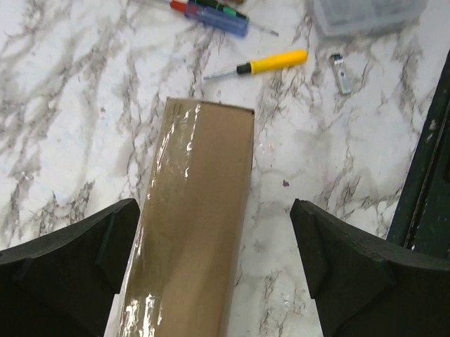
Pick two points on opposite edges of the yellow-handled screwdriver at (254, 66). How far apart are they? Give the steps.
Physical size ~ 14.8 cm
Endpoints: (204, 77), (307, 55)
Size in pixels = sqrt((307 - 204)**2 + (77 - 55)**2) = 105 px
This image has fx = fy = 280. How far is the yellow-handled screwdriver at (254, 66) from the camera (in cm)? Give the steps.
Depth = focal length * physical size / size in pixels = 280 * 14.8 / 105 = 39.5 cm
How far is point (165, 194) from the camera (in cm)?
17.6
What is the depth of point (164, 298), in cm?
16.2
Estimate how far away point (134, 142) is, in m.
0.380
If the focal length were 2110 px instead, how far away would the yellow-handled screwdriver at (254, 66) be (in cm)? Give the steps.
Depth = focal length * physical size / size in pixels = 2110 * 14.8 / 105 = 297.4 cm
